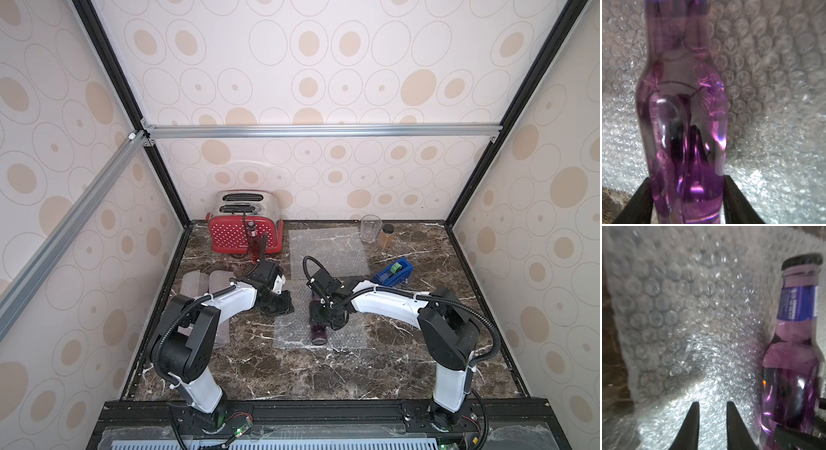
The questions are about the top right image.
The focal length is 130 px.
<question>From the camera, how far is the spot at column 813, row 111? Measure in cm.</question>
<answer>9.9 cm</answer>
<question>Which object, the spot at column 713, row 29 or the spot at column 773, row 163, has more distance to the camera?</question>
<answer>the spot at column 773, row 163</answer>
<question>is the camera less than 20 cm away from the spot at column 619, row 28
Yes or no?</question>
<answer>yes</answer>
<question>camera to the spot at column 612, row 26 distance pls
Measure in cm.</question>
<answer>9.0 cm</answer>
<question>distance from camera to the spot at column 766, row 15? Measure in cm.</question>
<answer>8.4 cm</answer>
<question>So how far away from us is the spot at column 731, row 180 in this picture? Measure in cm.</question>
<answer>9.1 cm</answer>
